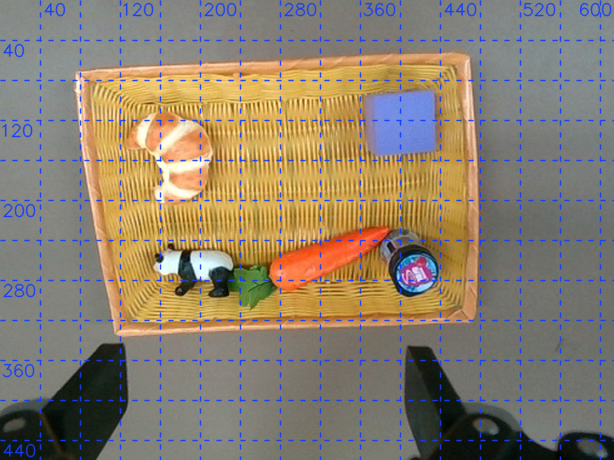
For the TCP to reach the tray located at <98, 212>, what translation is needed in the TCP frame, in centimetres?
left: 19.5 cm, up: 1.1 cm, forward: 34.0 cm

